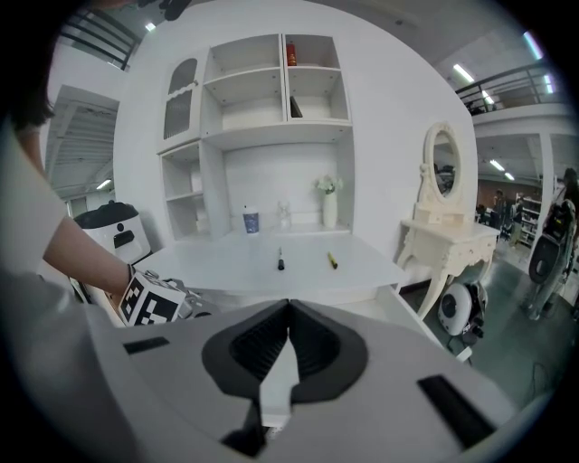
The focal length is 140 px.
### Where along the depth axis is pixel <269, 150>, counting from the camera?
Pixel <269, 150> sits about 73.3 centimeters away.

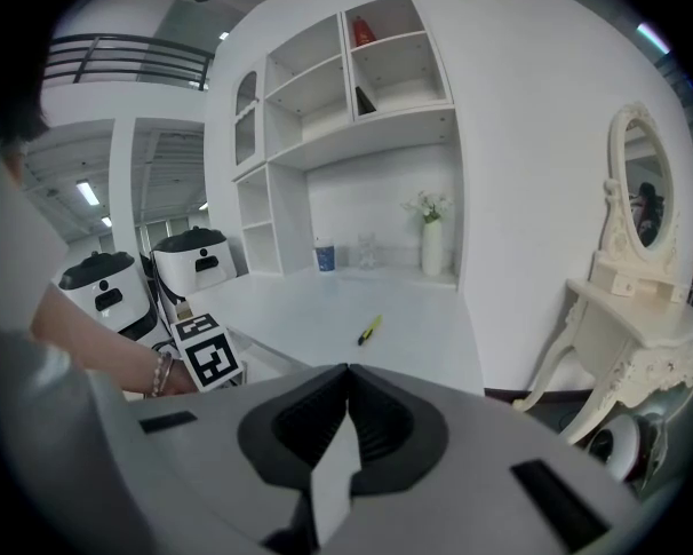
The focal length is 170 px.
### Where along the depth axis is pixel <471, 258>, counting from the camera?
Pixel <471, 258> sits about 58.4 centimeters away.

